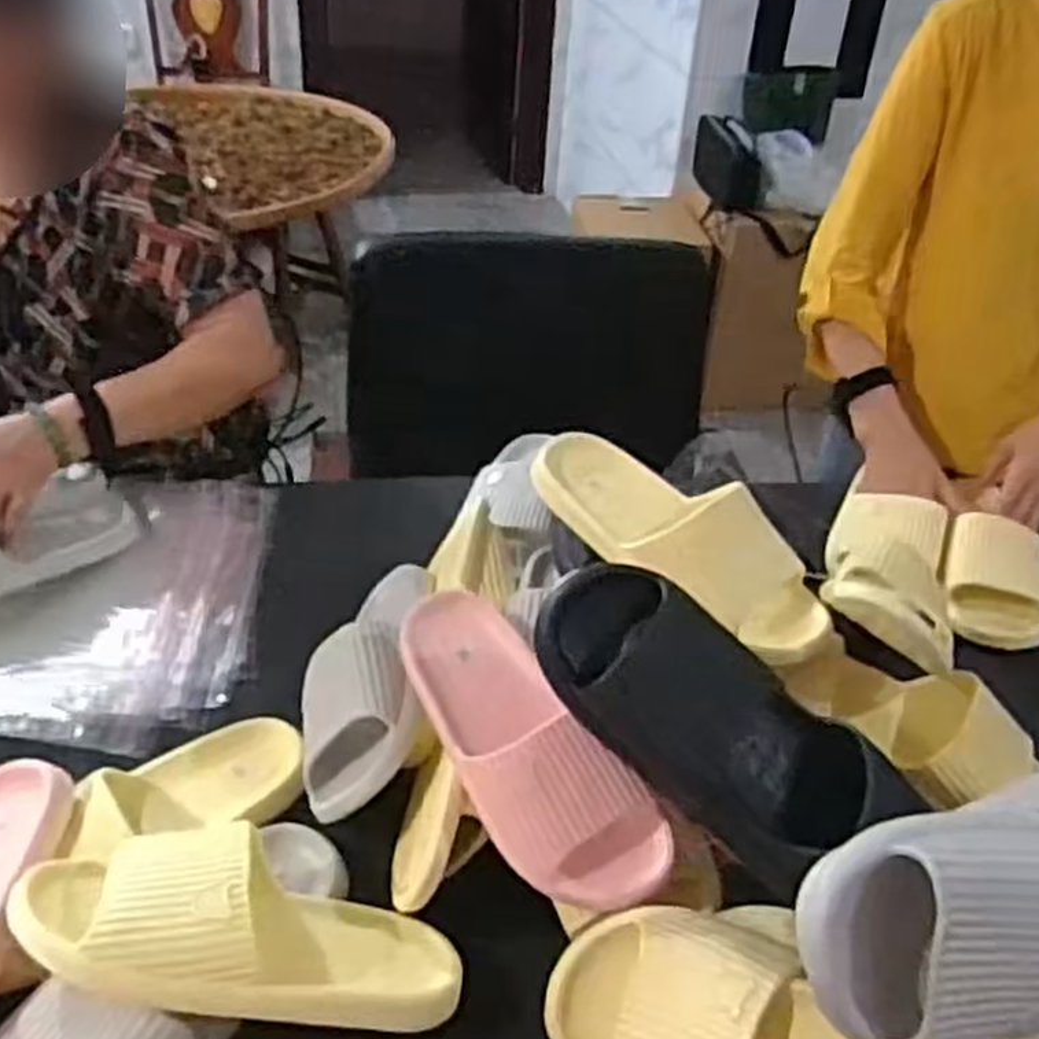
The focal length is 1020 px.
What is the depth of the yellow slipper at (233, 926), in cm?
60.5
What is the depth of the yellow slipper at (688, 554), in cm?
79.7
